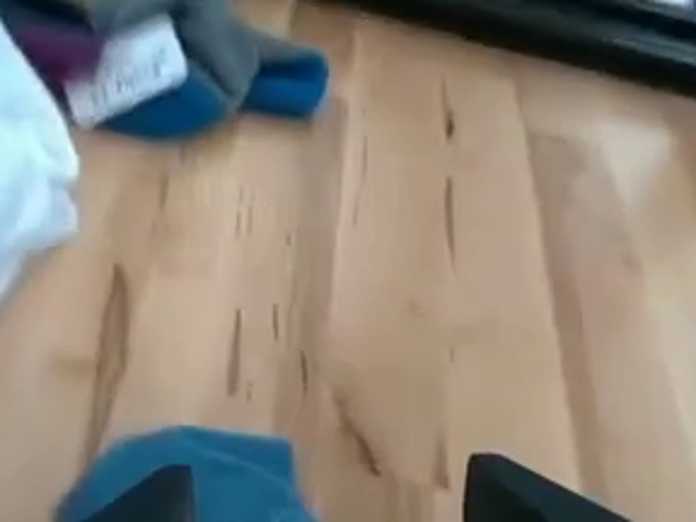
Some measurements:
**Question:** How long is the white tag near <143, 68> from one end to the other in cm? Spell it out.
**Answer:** Five centimetres.

